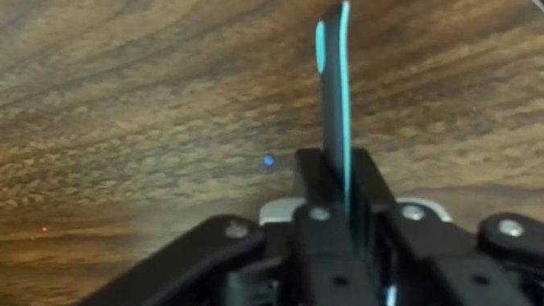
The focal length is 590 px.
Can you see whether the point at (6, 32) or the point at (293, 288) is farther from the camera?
the point at (6, 32)

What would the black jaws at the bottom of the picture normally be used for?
Gripping and holding objects

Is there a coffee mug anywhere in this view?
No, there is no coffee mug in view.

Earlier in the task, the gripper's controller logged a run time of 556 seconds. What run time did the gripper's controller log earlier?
556 seconds

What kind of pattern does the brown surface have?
It has a streaky wood-grain pattern in lighter and darker browns.

